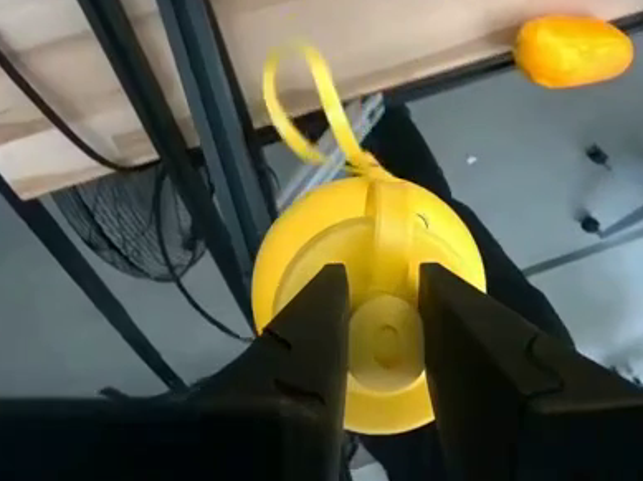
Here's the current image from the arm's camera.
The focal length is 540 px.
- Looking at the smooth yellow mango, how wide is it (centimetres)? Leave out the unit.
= 5.4
